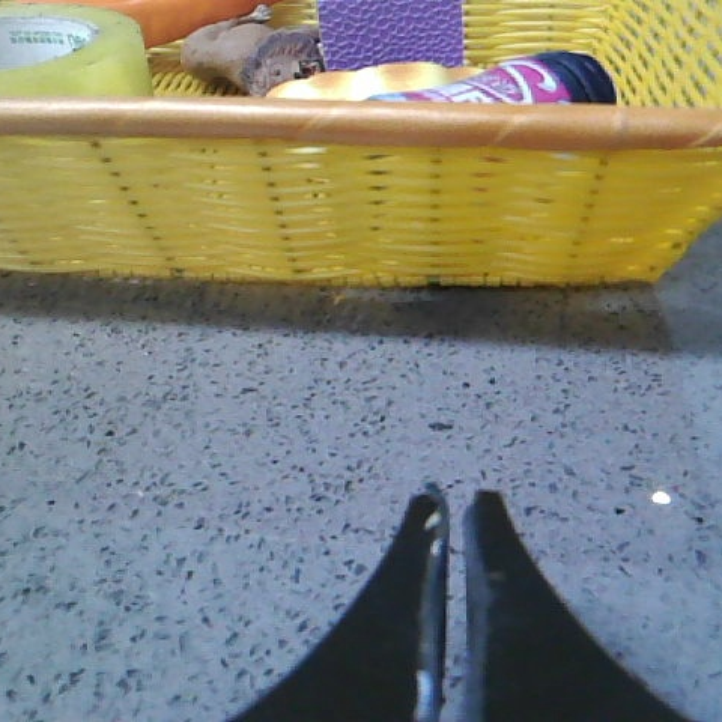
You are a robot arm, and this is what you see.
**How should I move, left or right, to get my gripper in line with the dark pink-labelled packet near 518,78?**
right

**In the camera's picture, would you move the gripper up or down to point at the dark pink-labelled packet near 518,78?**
up

